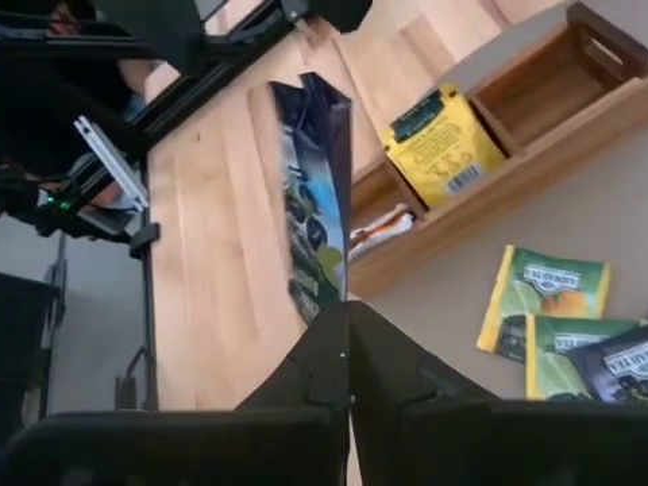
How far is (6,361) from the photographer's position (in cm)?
201.2

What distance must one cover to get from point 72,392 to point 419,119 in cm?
220.5

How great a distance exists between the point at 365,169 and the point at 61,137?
1.960ft

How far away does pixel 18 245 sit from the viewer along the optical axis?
2.95m

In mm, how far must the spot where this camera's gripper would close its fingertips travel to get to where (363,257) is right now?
210

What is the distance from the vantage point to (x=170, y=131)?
0.66m

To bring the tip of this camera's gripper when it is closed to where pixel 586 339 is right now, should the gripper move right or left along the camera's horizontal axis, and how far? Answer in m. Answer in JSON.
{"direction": "right", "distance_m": 0.153}

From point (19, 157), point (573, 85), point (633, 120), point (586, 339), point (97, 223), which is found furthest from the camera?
point (97, 223)

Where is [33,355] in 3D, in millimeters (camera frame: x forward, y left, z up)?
(2129, 1474, -571)

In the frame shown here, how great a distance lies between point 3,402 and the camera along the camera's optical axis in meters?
1.99

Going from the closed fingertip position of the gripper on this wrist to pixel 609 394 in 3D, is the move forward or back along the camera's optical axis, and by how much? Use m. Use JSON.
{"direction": "forward", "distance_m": 0.143}

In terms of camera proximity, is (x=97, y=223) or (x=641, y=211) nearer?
(x=641, y=211)

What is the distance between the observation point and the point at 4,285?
214.4 cm

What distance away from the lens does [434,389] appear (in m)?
0.06

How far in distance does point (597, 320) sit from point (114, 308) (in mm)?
2115

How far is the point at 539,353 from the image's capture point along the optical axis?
0.28m

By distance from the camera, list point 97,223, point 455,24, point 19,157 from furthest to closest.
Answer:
point 97,223, point 19,157, point 455,24

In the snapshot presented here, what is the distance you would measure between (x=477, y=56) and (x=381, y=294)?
23.2 centimetres

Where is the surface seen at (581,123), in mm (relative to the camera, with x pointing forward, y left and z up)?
(280, -161, 75)

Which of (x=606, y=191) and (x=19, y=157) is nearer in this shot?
(x=606, y=191)

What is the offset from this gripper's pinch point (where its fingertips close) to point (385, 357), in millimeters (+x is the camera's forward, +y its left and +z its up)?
(-35, -5, 0)

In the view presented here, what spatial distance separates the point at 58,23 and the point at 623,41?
1.946 feet

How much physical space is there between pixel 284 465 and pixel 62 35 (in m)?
0.63

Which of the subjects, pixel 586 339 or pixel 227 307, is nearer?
pixel 586 339

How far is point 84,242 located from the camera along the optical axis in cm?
243.3

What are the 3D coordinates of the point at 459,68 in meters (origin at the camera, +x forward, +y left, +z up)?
(0.404, -0.123, 0.160)

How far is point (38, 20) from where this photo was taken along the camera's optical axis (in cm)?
52.1
